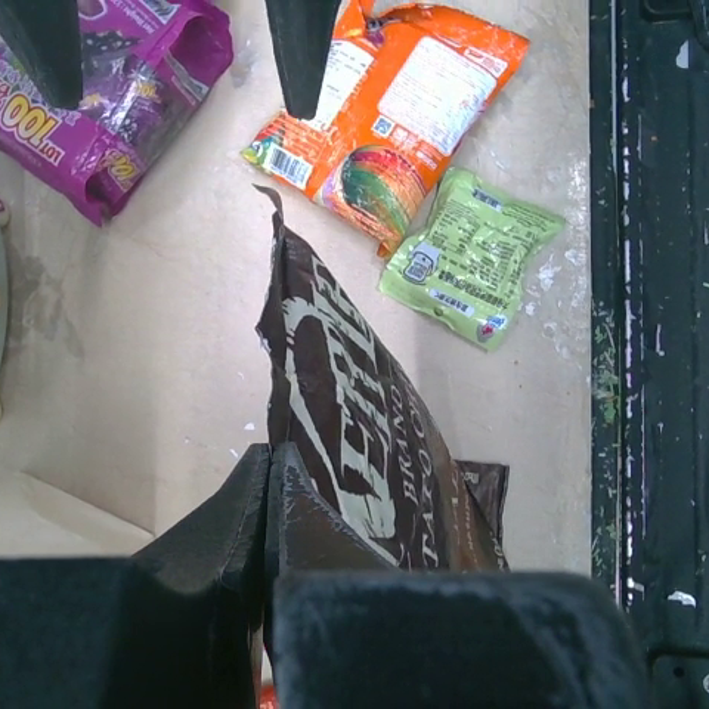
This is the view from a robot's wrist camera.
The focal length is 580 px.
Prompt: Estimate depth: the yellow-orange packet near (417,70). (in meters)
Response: Approximately 0.378 meters.

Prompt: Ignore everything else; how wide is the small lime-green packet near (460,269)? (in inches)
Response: I'd estimate 2.9 inches.

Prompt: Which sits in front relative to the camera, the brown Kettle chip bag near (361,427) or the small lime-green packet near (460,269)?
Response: The brown Kettle chip bag is nearer.

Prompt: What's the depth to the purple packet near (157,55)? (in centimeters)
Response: Roughly 37.3 centimeters from the viewpoint.

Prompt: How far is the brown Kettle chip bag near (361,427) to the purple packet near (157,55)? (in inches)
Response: I'd say 12.3 inches.

